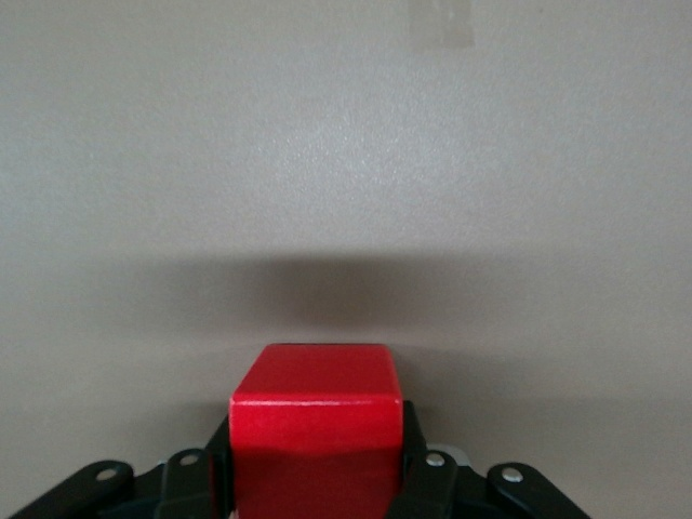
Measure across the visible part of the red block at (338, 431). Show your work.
Real span ≈ 4.8 cm
Endpoints: (230, 431), (401, 431)
Apparent span = 401 - 230 = 171 px
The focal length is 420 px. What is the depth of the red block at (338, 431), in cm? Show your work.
Depth = focal length × real span / apparent span = 420 × 4.8 / 171 = 11.8 cm
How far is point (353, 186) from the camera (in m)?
0.161
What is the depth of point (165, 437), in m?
0.172
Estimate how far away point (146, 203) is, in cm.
16.2
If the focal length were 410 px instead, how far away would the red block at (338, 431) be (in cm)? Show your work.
Depth = focal length × real span / apparent span = 410 × 4.8 / 171 = 11.5 cm
